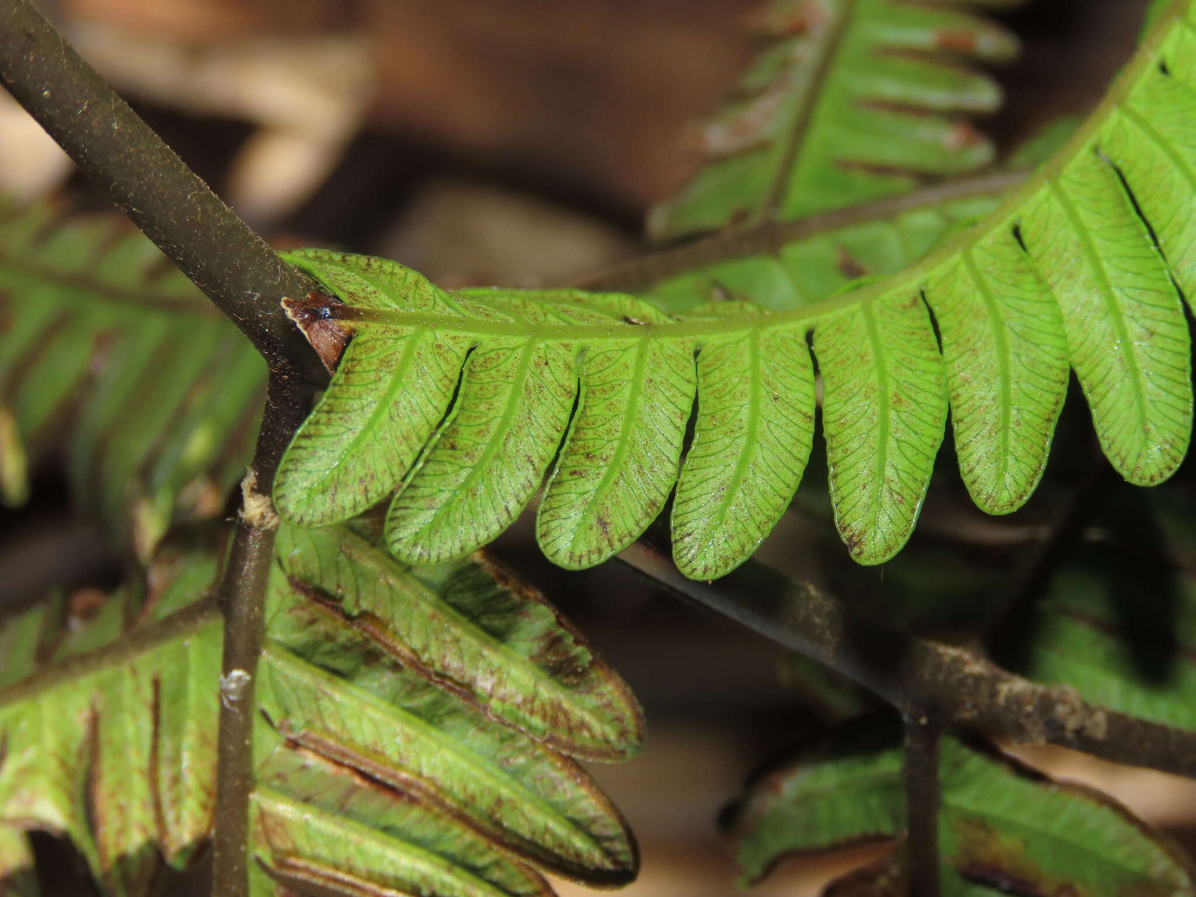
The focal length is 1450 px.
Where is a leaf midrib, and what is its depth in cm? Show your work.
Position in the image: (439, 738)
Endpoints: (267, 642), (616, 858)
Size in the image = sqrt((616 - 267)^2 + (858 - 642)^2) = 410 px
Actual size: about 2.1 cm
Distance = focal length * actual size / size in the image = 1450 * 2.1 / 410 = 7.4 cm
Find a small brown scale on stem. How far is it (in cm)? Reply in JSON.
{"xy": [319, 326], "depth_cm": 6.6}
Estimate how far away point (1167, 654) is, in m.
0.10
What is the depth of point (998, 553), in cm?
10.2
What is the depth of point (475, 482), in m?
0.07
